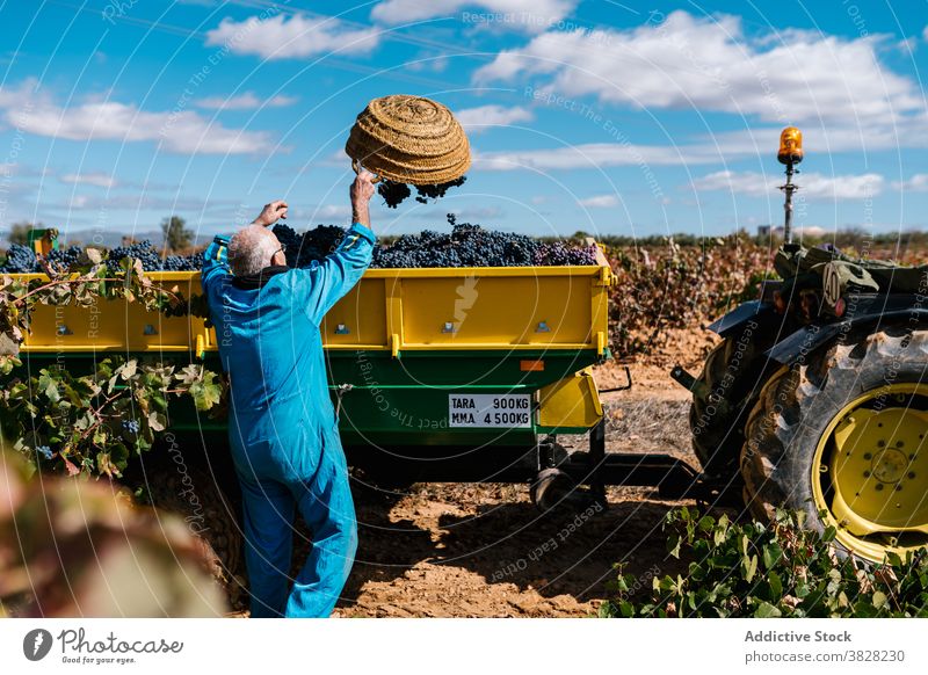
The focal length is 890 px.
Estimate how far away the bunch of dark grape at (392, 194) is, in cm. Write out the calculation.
Opposite edges: (377, 193), (411, 193)
Physical span ≈ 19.7 cm
Apparent span = 411 − 377 = 34 px
Depth = focal length × physical span ÷ apparent span = 890 × 19.7 ÷ 34 = 515.7 cm
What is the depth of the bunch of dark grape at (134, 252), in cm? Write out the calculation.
Opposite edges: (107, 253), (162, 267)
Physical span ≈ 32.9 cm
Apparent span = √((162 − 107)² + (267 − 253)²) = 57 px
Depth = focal length × physical span ÷ apparent span = 890 × 32.9 ÷ 57 = 513.7 cm
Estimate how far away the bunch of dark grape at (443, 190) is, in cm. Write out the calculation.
Opposite edges: (416, 192), (466, 180)
Physical span ≈ 30.1 cm
Apparent span = √((466 − 416)² + (192 − 180)²) = 51 px
Depth = focal length × physical span ÷ apparent span = 890 × 30.1 ÷ 51 = 525.3 cm
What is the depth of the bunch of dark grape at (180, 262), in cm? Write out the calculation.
Opposite edges: (162, 262), (202, 261)
Physical span ≈ 22.6 cm
Apparent span = √((202 − 162)² + (262 − 261)²) = 40 px
Depth = focal length × physical span ÷ apparent span = 890 × 22.6 ÷ 40 = 502.9 cm
